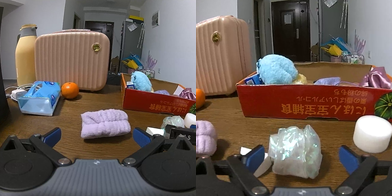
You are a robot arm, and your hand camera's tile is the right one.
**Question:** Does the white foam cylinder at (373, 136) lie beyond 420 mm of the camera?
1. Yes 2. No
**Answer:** 2

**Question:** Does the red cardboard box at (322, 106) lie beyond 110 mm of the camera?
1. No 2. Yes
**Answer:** 2

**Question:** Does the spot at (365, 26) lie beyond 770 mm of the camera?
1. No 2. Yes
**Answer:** 2

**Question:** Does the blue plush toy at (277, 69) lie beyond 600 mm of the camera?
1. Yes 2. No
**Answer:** 2

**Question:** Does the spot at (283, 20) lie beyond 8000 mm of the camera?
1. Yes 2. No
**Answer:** 2

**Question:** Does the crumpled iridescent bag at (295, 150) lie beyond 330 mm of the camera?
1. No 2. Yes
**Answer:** 1

